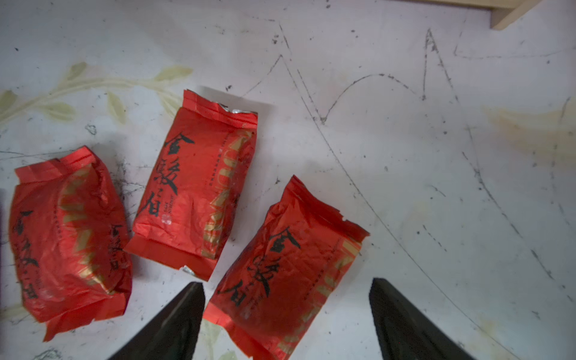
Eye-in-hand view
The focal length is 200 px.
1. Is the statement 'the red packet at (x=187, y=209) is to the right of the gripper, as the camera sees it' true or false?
false
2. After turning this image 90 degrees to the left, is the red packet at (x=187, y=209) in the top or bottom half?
bottom
